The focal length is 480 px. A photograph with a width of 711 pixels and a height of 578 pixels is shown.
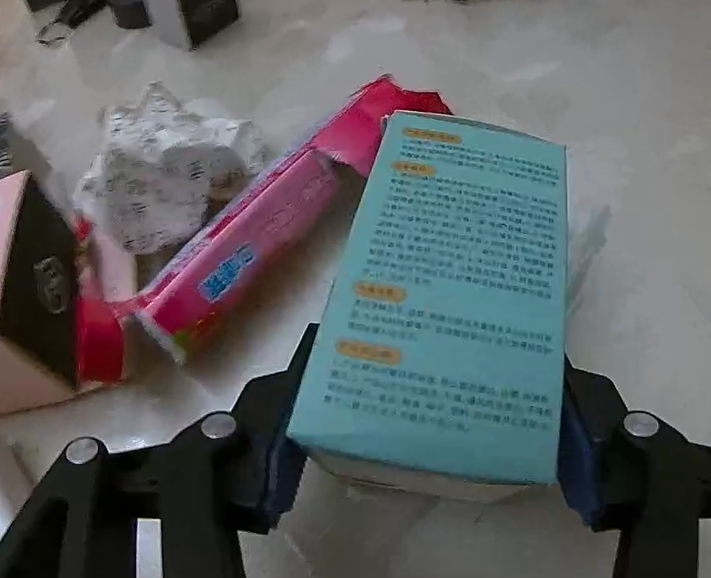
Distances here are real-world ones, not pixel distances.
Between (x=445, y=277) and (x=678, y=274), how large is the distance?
10.5cm

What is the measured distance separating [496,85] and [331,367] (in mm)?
168

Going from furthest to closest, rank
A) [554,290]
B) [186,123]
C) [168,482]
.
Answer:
[186,123]
[554,290]
[168,482]

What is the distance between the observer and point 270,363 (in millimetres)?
143

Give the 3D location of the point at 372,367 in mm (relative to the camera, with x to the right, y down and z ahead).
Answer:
(3, 14, 86)

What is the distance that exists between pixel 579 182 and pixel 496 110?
0.05 metres

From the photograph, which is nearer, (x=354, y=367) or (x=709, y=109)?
(x=354, y=367)

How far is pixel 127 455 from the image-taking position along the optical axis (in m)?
0.08

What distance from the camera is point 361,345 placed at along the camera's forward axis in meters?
0.09

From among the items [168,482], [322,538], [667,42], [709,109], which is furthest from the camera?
[667,42]

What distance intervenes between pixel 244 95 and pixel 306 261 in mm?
103

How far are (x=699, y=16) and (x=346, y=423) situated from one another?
348mm

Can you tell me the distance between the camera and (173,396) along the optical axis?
140mm

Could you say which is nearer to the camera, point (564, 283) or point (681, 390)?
point (564, 283)

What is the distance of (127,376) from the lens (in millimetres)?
143

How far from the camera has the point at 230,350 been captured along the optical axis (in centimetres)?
14.6

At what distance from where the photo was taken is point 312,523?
4.66 inches

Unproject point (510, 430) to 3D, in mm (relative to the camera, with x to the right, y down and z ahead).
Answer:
(26, 26, 79)

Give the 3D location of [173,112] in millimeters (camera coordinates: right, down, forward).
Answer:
(-64, -57, 146)

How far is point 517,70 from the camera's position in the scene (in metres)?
0.20

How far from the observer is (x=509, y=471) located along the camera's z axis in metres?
0.07

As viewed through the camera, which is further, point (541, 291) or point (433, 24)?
point (433, 24)

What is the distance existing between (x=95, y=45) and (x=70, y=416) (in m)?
0.25
